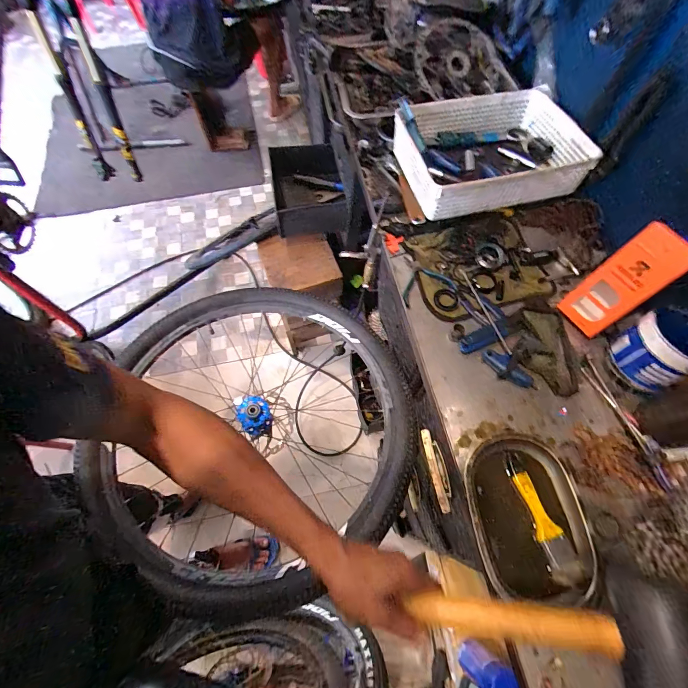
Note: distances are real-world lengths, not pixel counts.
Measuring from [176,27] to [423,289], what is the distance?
1622 millimetres

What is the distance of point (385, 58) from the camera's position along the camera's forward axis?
78.9 cm

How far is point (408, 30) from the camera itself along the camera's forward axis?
73.5 cm

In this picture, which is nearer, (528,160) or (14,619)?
(14,619)

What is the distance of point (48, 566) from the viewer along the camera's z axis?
0.55 metres

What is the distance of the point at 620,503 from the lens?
49.4 cm

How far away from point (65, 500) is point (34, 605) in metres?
0.15

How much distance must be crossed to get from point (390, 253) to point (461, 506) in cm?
49.0

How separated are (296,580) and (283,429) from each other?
28.2 cm

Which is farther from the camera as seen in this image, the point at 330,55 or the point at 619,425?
the point at 330,55

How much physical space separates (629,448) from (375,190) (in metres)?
0.64

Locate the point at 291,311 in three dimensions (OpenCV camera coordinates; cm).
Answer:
(-13.4, -8.1, 87.5)

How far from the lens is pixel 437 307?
2.062 ft

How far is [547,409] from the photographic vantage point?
21.55 inches

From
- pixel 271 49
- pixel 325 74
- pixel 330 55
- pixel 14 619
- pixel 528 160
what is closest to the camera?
pixel 14 619

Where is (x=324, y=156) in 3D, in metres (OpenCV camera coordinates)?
(-0.067, -0.642, 1.185)

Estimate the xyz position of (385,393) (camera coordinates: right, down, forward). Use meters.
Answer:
(0.093, 0.112, 0.775)

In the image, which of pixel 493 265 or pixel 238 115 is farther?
pixel 238 115

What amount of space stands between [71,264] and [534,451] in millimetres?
2018

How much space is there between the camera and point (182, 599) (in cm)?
56.5

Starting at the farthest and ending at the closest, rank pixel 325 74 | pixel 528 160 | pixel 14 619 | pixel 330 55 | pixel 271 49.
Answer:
1. pixel 271 49
2. pixel 325 74
3. pixel 330 55
4. pixel 528 160
5. pixel 14 619

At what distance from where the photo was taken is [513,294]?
0.66 meters

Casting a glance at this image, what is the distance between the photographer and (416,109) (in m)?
0.70
